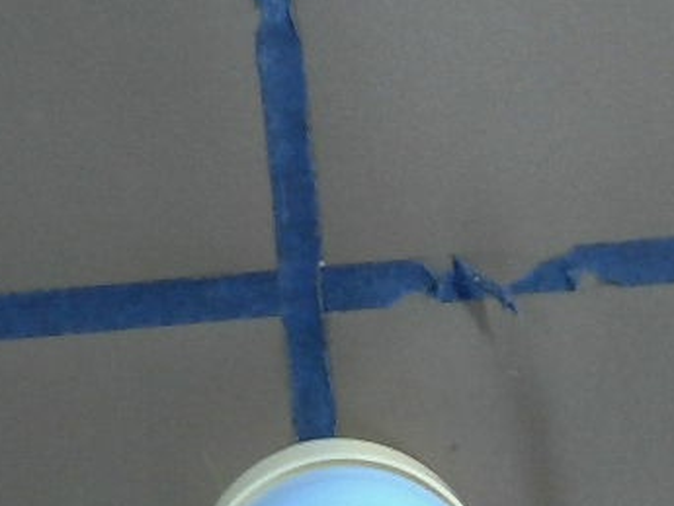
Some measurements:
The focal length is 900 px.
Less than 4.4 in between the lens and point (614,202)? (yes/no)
No.
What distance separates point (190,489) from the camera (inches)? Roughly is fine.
8
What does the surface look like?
It is a flat, plain grey-brown surface.
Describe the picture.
Two strips of blue tape cross on a plain grey-brown surface, the one running sideways torn and crumpled on the right, with a cream-rimmed round object partly visible at the bottom.
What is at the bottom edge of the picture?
It is a rounded object with a cream rim and a pale blue inside, only partly in view.
